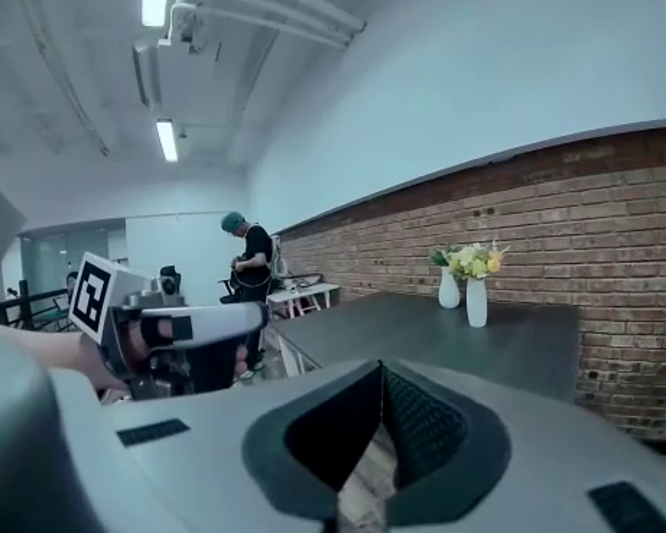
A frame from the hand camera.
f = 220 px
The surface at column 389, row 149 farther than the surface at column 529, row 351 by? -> roughly 71.2 cm
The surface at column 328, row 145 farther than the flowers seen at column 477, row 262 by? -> roughly 108.6 cm
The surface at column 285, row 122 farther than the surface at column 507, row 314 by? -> roughly 181.4 cm
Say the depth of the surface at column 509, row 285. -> roughly 80.1 cm
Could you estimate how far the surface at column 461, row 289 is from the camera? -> roughly 97.8 cm
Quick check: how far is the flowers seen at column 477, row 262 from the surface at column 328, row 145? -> roughly 157.7 cm
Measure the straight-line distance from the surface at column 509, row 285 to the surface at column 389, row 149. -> roughly 100.0 cm
